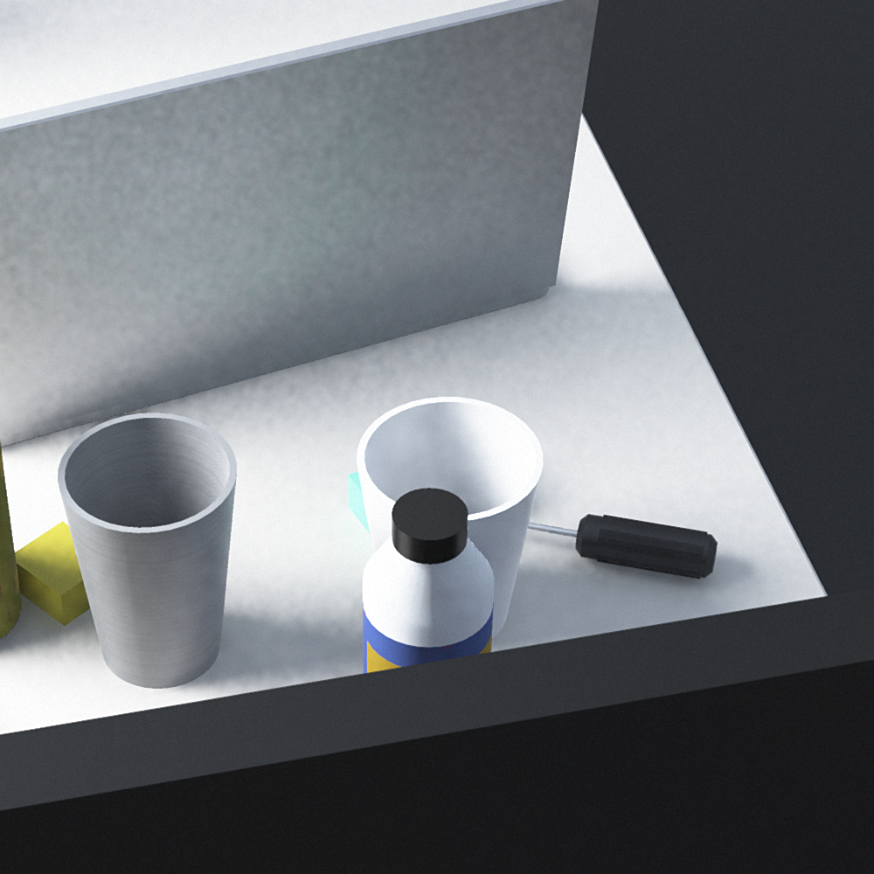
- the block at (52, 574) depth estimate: 1098 mm
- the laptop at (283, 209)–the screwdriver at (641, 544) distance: 223 mm
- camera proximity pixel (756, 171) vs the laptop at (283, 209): the laptop at (283, 209)
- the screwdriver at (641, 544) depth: 1119 mm
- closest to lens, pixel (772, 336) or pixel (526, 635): pixel (526, 635)
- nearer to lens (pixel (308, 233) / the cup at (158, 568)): the cup at (158, 568)
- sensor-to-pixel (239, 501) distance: 1163 mm
